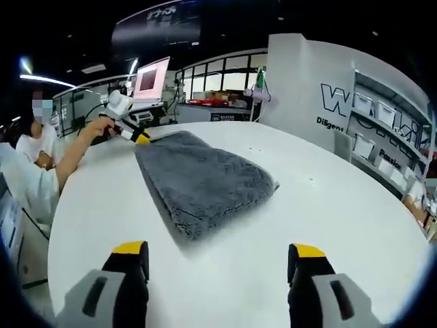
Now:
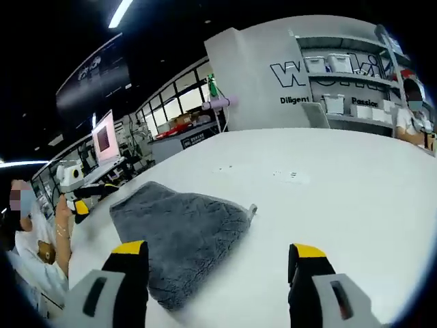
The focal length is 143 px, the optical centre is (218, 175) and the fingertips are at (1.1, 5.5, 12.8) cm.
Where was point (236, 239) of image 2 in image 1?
[262, 198]
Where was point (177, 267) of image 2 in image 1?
[208, 200]
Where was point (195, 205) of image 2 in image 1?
[231, 162]
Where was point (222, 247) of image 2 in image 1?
[252, 198]
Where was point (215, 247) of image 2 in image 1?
[246, 195]
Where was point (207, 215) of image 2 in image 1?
[241, 172]
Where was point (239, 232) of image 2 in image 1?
[266, 194]
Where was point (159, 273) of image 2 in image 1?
[189, 200]
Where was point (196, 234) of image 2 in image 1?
[229, 182]
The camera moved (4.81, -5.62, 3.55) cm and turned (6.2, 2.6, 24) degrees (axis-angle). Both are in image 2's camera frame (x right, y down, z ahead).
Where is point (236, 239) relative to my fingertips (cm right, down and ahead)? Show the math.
Same point in image 1: (262, 198)
Lens distortion: too large to triangulate
Depth ≈ 18.0 cm
Right of the camera ≈ 2.4 cm
Down from the camera ≈ 8.8 cm
Offset = (right, down, depth) - fingertips = (2.4, 8.8, 18.0) - (1.1, 5.5, 12.8) = (1.3, 3.3, 5.2) cm
Between the fingers? no
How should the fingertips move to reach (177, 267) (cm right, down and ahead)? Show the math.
Same point in image 1: (208, 200)
Lens distortion: too large to triangulate
Depth ≈ 14.5 cm
Right of the camera ≈ -5.2 cm
Down from the camera ≈ 11.4 cm
Offset = (right, down, depth) - fingertips = (-5.2, 11.4, 14.5) - (1.1, 5.5, 12.8) = (-6.3, 5.9, 1.7) cm
Between the fingers? no
